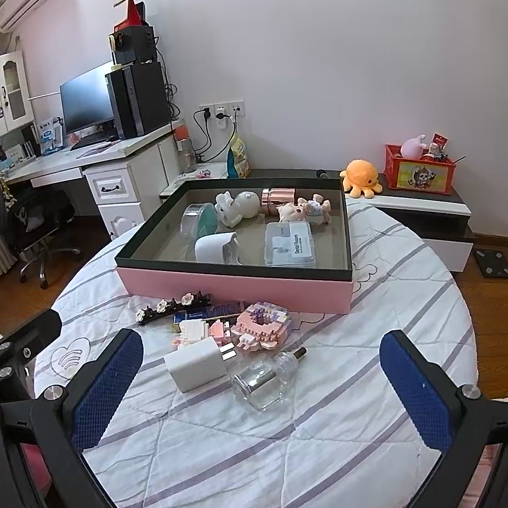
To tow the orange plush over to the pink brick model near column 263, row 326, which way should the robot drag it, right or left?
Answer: left
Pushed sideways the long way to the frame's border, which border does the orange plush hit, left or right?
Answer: left
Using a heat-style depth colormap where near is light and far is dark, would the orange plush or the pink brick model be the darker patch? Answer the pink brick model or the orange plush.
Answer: the orange plush
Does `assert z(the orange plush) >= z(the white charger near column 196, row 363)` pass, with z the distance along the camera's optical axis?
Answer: yes
